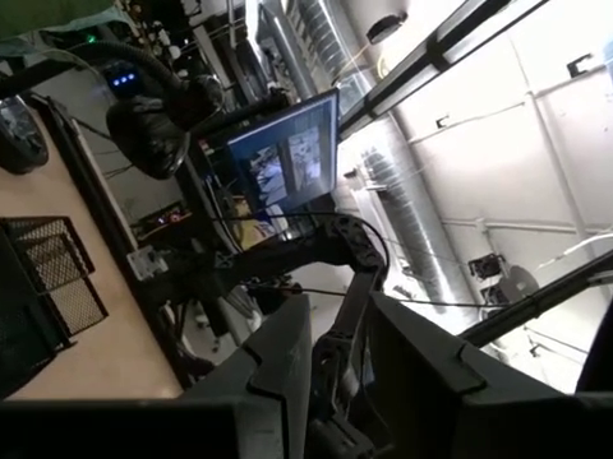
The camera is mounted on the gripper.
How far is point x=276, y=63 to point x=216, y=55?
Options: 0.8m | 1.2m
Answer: 0.8m
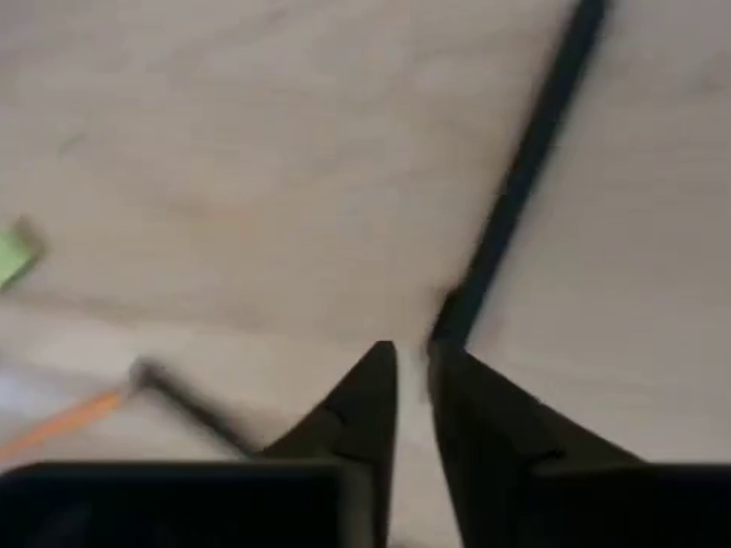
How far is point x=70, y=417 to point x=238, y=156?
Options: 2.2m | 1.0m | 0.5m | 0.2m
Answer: 0.2m
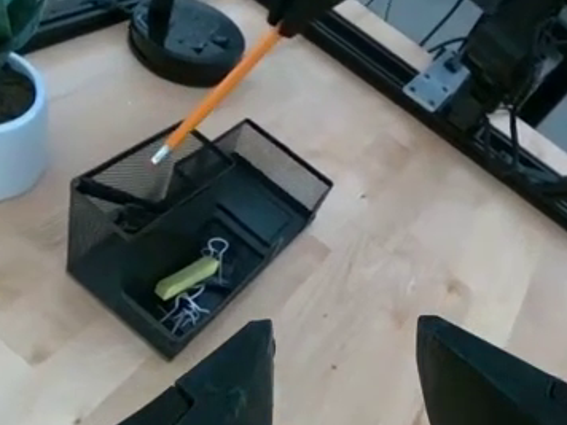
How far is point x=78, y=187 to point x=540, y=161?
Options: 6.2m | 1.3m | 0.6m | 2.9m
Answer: 0.6m
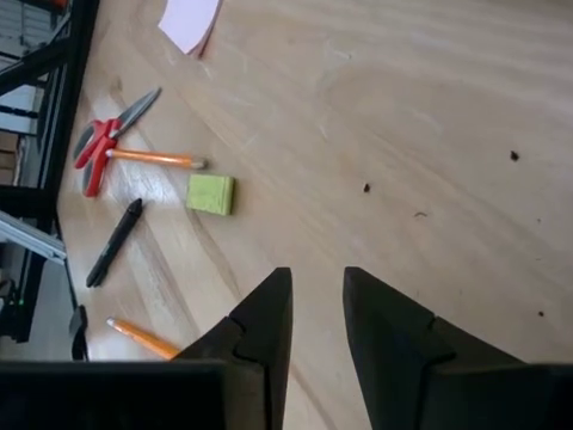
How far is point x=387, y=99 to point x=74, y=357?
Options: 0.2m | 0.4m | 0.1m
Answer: 0.4m
